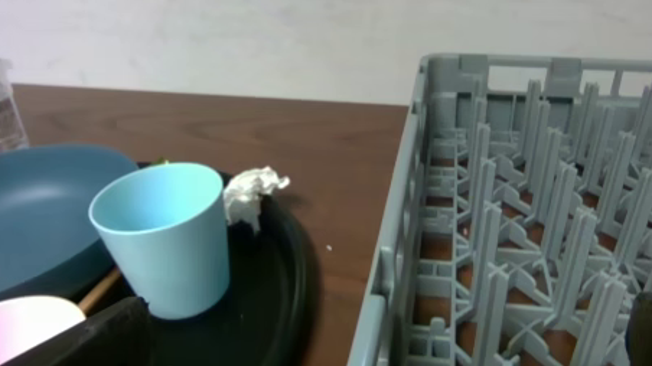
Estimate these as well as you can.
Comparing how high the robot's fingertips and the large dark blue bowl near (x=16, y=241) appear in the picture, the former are lower.
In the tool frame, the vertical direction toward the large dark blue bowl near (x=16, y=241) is down.
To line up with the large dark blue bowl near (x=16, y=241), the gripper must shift left.
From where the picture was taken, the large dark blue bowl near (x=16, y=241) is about 0.375 m away.
